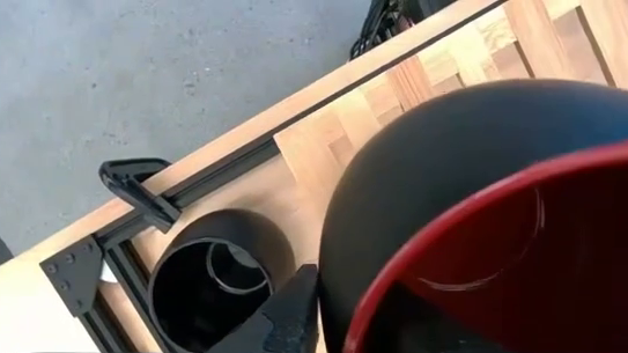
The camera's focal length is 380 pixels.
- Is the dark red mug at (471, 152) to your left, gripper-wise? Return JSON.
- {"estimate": false}
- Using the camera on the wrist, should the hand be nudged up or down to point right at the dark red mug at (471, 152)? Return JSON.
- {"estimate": "up"}
